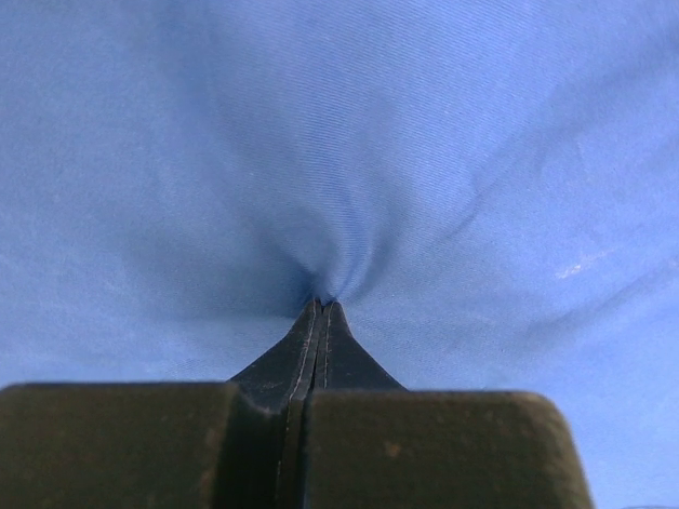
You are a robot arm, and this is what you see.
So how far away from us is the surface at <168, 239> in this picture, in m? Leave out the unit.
0.135

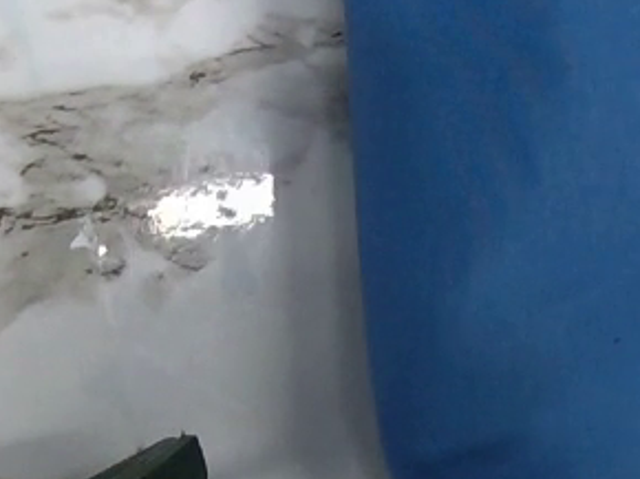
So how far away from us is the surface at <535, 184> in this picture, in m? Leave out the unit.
0.154

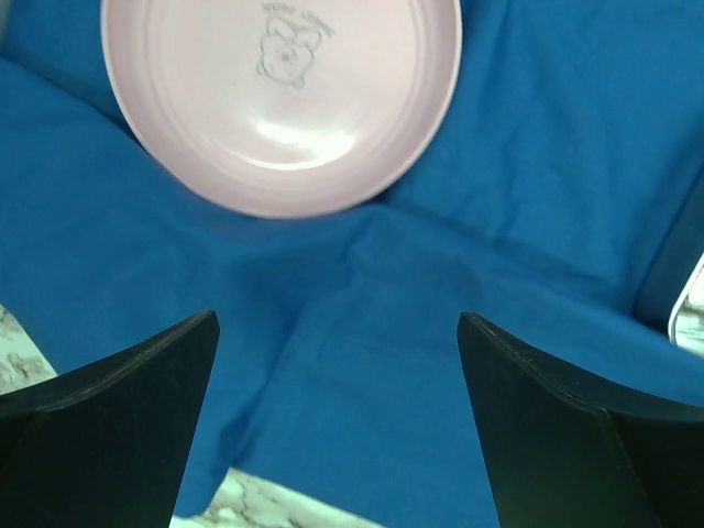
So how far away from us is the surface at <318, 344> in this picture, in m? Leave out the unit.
0.293

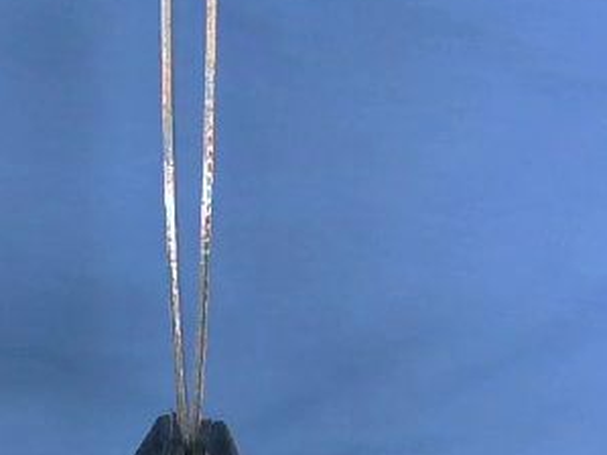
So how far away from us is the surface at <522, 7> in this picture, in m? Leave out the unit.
0.177

